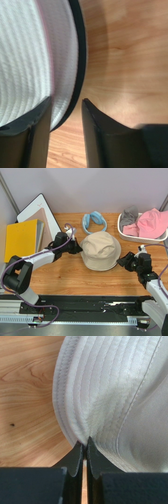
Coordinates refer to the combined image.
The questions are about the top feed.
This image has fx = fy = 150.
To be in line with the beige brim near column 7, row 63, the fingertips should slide 5.3 centimeters to the left.
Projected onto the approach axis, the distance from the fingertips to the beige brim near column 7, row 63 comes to 1.8 centimeters.
